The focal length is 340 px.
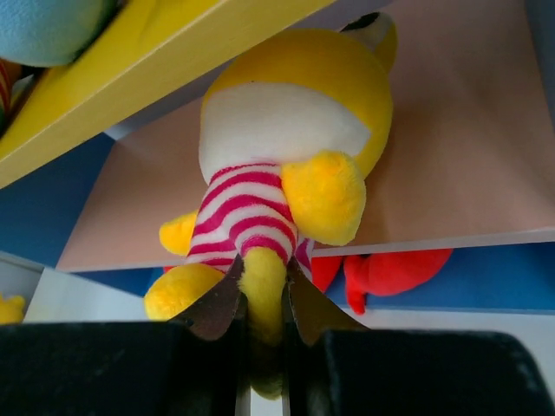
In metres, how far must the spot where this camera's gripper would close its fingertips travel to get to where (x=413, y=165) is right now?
0.094

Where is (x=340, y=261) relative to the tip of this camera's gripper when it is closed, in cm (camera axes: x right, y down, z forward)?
(6.0, 2.5, 15.7)

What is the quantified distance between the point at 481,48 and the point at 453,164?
75 mm

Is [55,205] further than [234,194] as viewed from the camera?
Yes

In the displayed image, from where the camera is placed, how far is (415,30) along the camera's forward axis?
0.736ft

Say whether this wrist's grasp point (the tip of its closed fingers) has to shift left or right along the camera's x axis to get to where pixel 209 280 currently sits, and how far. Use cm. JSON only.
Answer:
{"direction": "left", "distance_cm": 2.1}

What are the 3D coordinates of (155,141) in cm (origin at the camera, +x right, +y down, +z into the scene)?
(-14.5, -8.3, 40.5)

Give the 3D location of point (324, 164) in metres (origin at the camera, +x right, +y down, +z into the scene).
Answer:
(0.016, -0.016, 0.116)

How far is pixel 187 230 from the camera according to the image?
0.184 m

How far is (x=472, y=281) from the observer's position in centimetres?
25.4

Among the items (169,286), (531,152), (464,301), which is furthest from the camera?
(464,301)

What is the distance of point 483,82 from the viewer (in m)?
0.178

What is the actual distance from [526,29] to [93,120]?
214 millimetres

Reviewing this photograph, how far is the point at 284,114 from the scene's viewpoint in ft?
0.432

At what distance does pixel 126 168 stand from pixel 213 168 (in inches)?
12.74

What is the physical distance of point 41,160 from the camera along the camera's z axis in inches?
5.97

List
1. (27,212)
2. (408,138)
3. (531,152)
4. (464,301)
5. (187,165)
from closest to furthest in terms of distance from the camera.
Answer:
(531,152), (408,138), (464,301), (187,165), (27,212)

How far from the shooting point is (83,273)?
43.5 centimetres

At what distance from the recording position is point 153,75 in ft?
0.310

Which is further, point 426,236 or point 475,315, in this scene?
point 475,315

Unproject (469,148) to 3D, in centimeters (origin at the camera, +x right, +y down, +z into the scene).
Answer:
(9.5, -3.1, 16.6)

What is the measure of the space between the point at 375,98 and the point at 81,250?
14.94 inches

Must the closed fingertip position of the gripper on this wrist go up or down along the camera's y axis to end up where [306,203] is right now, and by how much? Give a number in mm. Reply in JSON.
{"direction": "up", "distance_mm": 23}

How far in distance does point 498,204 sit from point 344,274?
0.569 ft

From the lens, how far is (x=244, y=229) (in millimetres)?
119

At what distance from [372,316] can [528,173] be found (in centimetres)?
19.3

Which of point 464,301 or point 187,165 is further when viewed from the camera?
point 187,165
